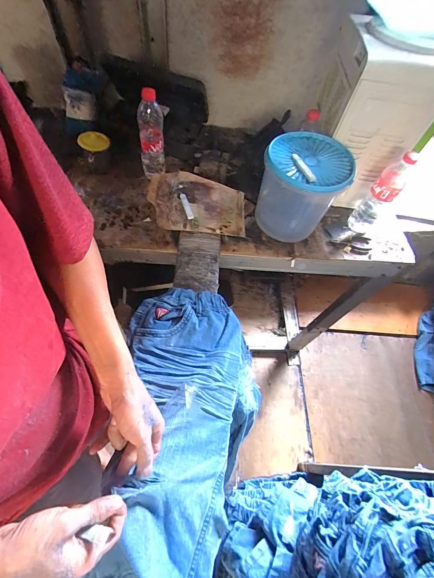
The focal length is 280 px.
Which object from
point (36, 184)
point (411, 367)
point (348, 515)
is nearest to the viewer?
point (36, 184)

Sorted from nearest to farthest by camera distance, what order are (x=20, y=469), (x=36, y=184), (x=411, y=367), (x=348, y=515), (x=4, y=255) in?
1. (x=4, y=255)
2. (x=36, y=184)
3. (x=20, y=469)
4. (x=348, y=515)
5. (x=411, y=367)

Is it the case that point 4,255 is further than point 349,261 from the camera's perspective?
No

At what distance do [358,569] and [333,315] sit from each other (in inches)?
31.78

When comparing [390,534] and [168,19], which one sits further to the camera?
[168,19]

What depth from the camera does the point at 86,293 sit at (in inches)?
13.77

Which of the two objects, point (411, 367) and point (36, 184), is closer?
point (36, 184)

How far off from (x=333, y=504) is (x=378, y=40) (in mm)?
850

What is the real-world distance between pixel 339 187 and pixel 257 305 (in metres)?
1.002

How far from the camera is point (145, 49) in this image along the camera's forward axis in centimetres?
77.6

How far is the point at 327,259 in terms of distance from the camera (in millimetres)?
731

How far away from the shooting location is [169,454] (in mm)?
417

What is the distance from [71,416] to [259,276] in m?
1.306

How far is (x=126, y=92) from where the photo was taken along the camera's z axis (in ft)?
2.512

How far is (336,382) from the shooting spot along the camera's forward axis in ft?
4.696

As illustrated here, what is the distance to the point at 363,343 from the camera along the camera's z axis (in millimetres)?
1543

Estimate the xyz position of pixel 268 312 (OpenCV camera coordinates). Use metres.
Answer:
(0.284, 0.128, 1.519)

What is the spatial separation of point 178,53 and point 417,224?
4.840 feet

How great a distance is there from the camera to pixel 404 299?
1.691 m

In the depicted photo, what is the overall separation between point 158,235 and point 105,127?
1.232 feet

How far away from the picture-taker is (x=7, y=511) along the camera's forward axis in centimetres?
33.8

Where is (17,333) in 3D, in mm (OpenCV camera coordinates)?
(-182, 41, 253)

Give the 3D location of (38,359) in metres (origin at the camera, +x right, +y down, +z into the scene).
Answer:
(-0.189, 0.075, 0.293)
